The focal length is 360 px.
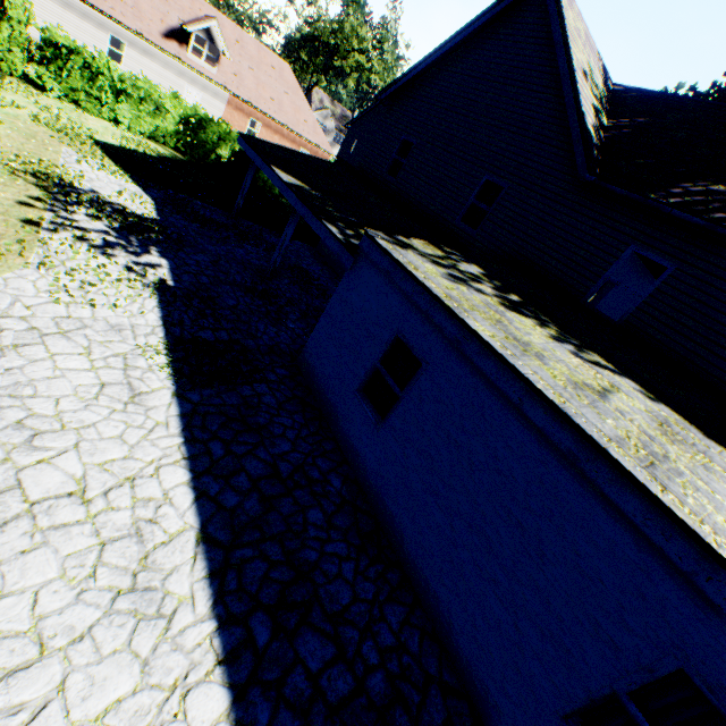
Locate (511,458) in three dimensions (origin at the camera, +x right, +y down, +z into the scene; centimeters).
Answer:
(187, 121, 458)

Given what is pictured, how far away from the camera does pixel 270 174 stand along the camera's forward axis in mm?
11141

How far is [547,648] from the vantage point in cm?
402

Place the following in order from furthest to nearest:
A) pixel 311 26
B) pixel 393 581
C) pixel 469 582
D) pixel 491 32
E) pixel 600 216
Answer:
1. pixel 311 26
2. pixel 491 32
3. pixel 600 216
4. pixel 393 581
5. pixel 469 582

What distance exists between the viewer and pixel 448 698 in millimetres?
4441

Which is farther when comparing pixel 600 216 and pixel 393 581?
pixel 600 216

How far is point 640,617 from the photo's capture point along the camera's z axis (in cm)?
347

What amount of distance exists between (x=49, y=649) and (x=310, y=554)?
107 inches

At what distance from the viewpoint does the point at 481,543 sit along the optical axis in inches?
186

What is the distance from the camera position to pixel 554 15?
9.84 metres

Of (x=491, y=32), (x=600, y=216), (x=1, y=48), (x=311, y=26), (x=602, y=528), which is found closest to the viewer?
(x=602, y=528)

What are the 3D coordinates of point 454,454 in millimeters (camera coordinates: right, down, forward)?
(1307, 1307, 5195)

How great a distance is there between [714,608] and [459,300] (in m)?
4.36

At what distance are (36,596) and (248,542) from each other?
204 cm

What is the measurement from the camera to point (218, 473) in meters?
5.24

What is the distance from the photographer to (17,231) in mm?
7148

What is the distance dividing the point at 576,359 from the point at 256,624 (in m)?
5.54

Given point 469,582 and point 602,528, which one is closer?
point 602,528

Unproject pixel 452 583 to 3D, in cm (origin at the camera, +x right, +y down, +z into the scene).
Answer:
(122, 302, 497)

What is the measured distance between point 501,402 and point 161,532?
14.6 ft

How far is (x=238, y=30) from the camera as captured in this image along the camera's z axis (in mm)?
30703

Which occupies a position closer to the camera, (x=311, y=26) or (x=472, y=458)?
(x=472, y=458)

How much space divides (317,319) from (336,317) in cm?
369
